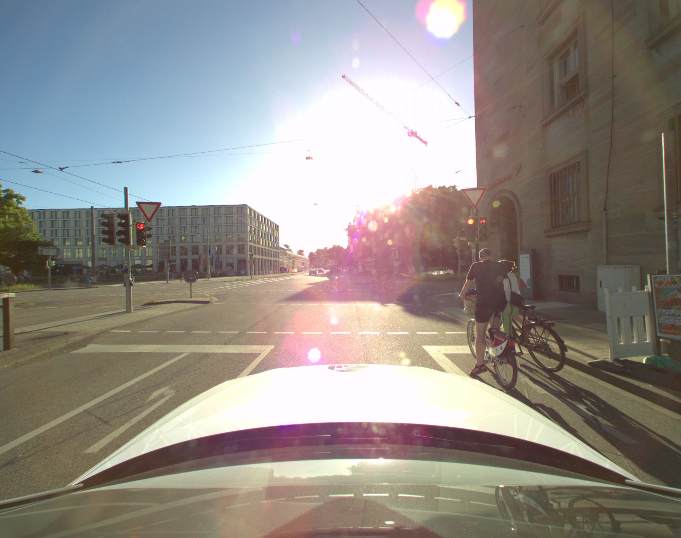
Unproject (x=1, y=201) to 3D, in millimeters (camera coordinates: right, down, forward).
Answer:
(-53595, -10194, 39693)

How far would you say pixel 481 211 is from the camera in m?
14.1

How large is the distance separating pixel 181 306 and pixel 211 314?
2.74m

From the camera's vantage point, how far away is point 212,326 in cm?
694

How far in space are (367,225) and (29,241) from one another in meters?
52.4

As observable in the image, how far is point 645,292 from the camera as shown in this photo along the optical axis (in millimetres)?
3671

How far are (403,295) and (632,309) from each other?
1096cm

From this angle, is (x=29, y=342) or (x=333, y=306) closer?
(x=29, y=342)

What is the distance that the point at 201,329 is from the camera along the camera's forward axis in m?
6.68

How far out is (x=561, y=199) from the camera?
8731 mm

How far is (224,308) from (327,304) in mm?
4199

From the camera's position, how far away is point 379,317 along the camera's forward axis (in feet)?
26.8

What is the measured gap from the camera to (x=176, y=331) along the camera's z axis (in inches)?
258

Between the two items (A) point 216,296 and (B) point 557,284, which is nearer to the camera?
(B) point 557,284

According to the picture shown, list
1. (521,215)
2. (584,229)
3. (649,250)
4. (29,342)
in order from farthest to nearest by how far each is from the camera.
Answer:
(521,215), (584,229), (649,250), (29,342)

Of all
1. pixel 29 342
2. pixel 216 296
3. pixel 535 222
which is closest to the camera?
pixel 29 342

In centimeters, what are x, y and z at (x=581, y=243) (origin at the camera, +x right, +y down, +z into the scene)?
(753, -77, 812)

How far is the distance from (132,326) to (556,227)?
44.9 feet

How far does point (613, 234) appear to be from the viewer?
715cm

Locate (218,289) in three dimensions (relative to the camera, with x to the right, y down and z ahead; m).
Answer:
(-10.55, 1.77, 21.24)

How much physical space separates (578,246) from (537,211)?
231 cm

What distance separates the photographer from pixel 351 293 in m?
16.3
